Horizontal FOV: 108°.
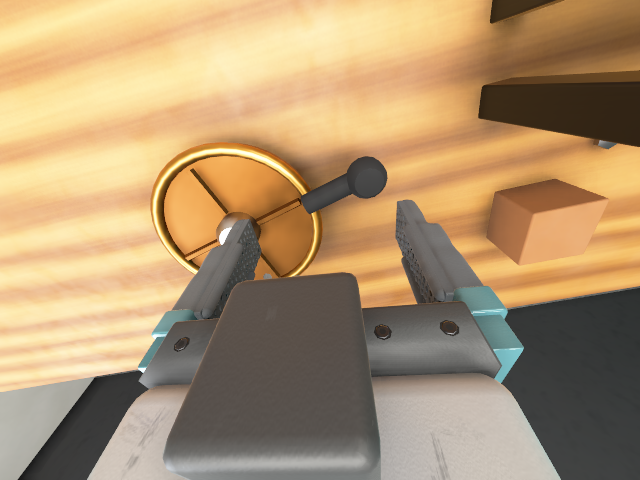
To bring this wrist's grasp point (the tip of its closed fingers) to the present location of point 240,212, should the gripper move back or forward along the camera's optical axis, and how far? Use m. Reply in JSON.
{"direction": "forward", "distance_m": 0.045}

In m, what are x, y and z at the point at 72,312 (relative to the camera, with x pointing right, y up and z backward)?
(-0.324, -0.095, -0.305)

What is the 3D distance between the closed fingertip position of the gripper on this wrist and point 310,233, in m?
0.061

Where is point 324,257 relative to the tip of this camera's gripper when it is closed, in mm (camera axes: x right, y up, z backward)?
(3, -28, -109)

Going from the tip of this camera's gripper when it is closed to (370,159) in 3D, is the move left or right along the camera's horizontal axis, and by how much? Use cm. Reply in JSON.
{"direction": "right", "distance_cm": 3.1}

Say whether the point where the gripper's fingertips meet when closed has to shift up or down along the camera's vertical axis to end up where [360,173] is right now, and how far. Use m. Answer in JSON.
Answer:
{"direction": "up", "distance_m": 0.036}

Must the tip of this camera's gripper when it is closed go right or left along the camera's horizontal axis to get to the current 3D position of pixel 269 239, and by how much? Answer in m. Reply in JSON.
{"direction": "left", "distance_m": 0.050}

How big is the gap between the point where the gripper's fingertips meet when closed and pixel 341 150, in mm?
85

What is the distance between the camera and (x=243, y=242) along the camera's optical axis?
142 mm

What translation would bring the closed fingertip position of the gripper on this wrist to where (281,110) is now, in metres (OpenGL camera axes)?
(-0.033, 0.095, -0.028)

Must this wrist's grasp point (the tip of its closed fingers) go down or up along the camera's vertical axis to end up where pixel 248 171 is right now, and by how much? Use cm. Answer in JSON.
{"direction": "up", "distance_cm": 4.6}

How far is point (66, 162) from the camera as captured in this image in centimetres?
20.3

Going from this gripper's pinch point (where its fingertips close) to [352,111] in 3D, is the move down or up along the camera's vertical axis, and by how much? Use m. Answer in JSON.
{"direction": "up", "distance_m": 0.095}

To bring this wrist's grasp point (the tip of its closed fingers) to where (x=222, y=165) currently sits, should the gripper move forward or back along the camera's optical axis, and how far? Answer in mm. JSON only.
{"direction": "forward", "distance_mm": 24}

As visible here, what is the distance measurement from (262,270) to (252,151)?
0.389ft

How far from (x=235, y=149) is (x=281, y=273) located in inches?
4.97

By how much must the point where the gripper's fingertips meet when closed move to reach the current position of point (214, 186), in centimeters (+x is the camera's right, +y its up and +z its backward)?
(-8.9, 3.5, -3.3)

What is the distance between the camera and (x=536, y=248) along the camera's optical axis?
0.673 ft

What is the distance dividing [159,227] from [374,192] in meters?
0.184

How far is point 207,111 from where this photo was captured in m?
0.185
